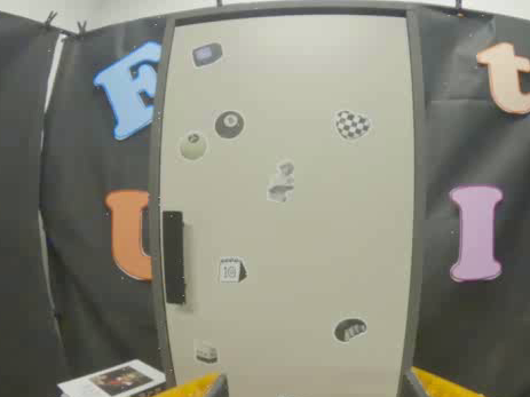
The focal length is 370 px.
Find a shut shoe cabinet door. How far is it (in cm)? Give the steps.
Pixel: (294, 229)
Opposite edges: (154, 222), (423, 234)
Span in the image = √((423 − 154)² + (234 − 222)²) = 269 px
Actual span ≈ 33.3 cm
Distance from the camera = focal length × actual span ÷ span in the image = 370 × 33.3 ÷ 269 = 45.8 cm
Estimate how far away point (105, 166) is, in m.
1.034
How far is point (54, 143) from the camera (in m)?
1.010
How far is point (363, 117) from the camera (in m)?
0.417
